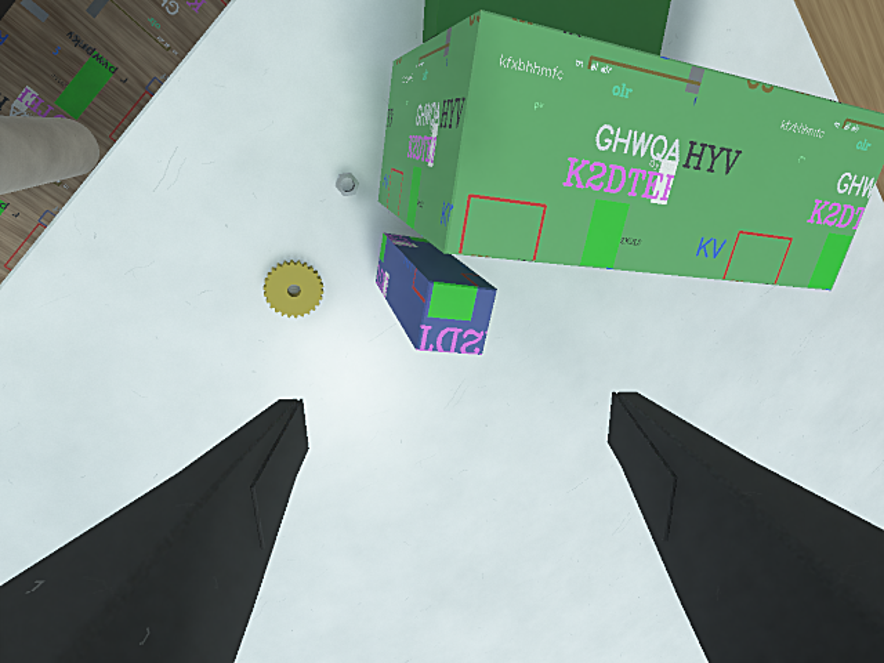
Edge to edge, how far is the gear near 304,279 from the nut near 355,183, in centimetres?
4.9
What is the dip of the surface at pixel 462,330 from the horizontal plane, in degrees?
0
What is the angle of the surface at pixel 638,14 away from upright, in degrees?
90
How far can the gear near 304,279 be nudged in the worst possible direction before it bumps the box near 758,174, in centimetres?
6.0
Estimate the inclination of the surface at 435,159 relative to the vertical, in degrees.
0
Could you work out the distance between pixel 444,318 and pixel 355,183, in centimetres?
12.7
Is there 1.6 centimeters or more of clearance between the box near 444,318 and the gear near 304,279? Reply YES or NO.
YES
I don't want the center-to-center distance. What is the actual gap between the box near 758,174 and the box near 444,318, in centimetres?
2.0
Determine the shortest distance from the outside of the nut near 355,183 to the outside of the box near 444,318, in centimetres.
3.1
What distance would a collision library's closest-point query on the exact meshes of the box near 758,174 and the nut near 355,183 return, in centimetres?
1.4
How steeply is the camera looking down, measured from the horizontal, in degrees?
63
